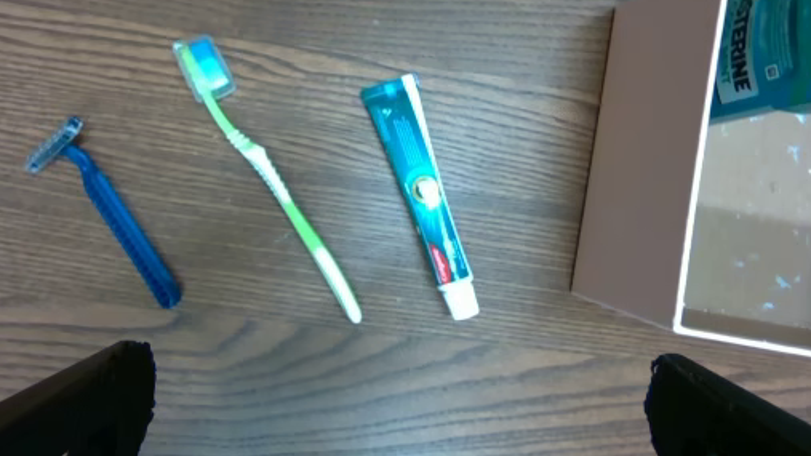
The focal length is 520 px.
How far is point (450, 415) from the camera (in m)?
0.312
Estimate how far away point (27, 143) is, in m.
0.288
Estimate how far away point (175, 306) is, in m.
0.295
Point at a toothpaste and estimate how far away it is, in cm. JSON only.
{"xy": [391, 98], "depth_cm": 30.5}
